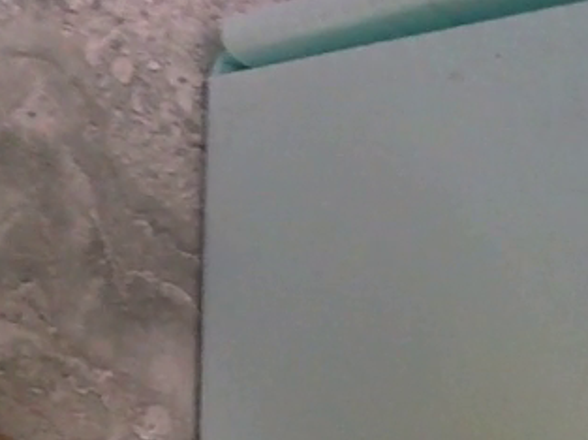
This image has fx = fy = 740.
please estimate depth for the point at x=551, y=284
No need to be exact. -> Looks like 9 cm.
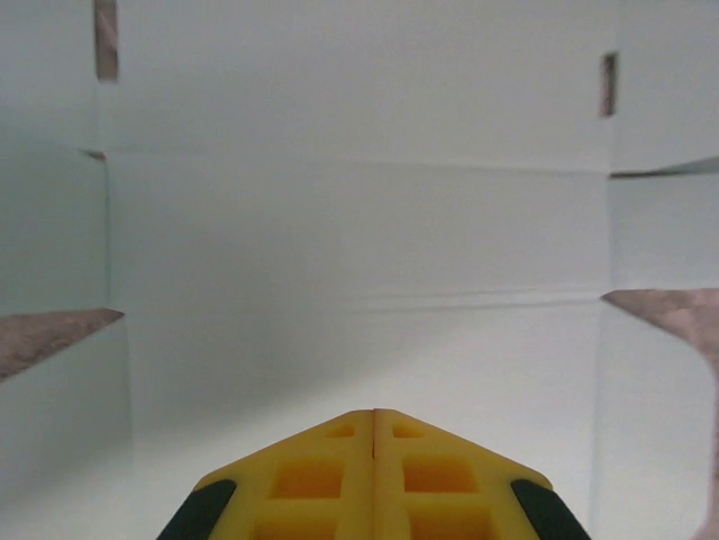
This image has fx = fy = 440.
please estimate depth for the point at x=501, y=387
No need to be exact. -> Looks like 14 cm.
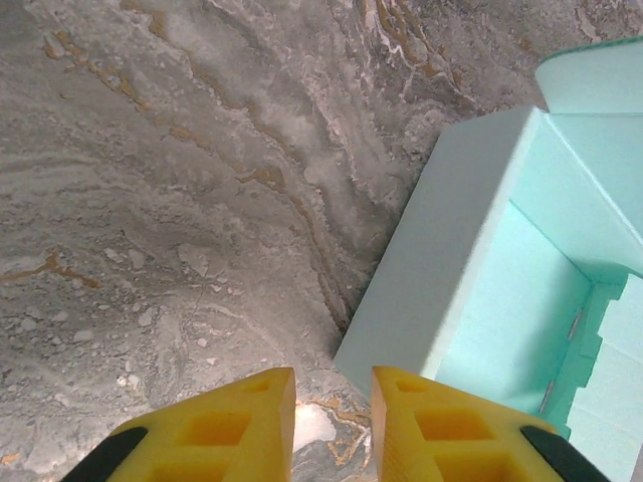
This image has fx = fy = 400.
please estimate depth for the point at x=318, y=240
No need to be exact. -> Looks like 14 cm.
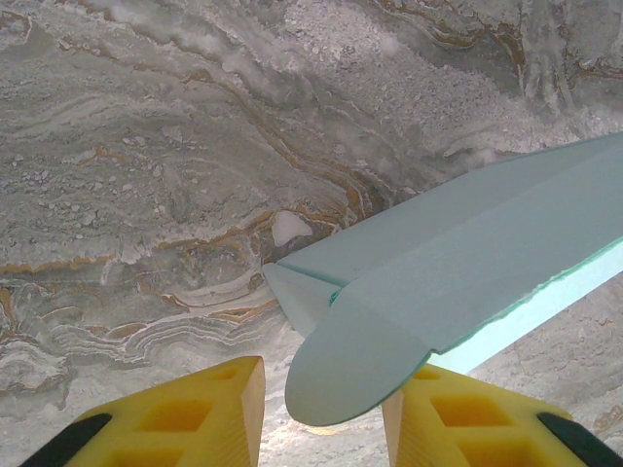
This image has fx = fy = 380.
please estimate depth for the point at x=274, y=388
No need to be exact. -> Looks like 20 cm.
